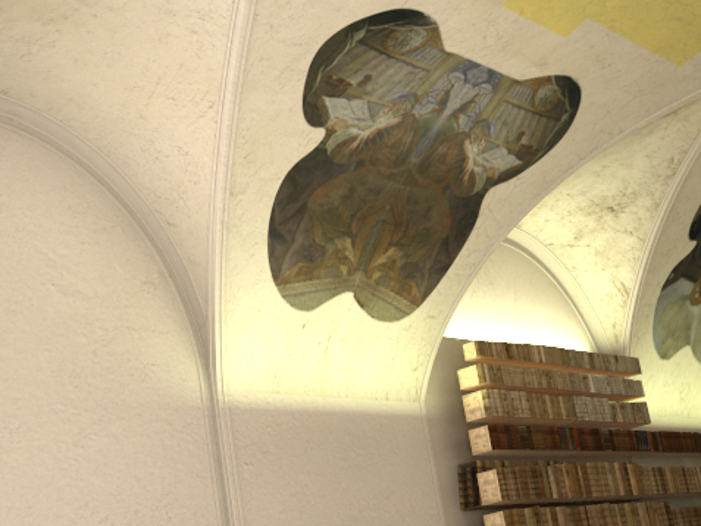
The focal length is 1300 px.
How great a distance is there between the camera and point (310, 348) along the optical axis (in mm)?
13122

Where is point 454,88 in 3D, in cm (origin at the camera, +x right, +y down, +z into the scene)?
(102, -171, 1272)

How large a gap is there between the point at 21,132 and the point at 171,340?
7.49 ft

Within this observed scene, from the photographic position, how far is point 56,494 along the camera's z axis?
10.6 m

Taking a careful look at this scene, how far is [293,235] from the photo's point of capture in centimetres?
1252

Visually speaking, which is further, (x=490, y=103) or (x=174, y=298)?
(x=490, y=103)

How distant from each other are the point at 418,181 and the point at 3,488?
5299 millimetres

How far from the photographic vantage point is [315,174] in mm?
12334

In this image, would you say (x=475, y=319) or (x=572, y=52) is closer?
(x=572, y=52)

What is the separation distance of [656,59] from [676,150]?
2.44 m

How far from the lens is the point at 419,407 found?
570 inches

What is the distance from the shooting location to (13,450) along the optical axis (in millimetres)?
10380

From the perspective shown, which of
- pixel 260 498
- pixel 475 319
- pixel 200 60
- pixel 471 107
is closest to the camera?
pixel 200 60

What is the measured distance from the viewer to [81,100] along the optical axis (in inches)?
446

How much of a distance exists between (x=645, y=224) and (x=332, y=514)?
6.59 m

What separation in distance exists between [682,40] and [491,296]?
4.29 meters

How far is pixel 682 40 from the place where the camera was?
13.8 meters

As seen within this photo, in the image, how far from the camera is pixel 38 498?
10420mm

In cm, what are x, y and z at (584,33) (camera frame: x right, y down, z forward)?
(235, -231, 1297)

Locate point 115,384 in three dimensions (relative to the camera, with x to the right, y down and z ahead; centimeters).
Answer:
(-203, 105, 1137)

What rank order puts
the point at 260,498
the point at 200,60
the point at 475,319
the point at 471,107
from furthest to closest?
the point at 475,319 → the point at 471,107 → the point at 260,498 → the point at 200,60

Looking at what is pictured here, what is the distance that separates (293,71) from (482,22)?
78.2 inches

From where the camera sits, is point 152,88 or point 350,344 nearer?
point 152,88
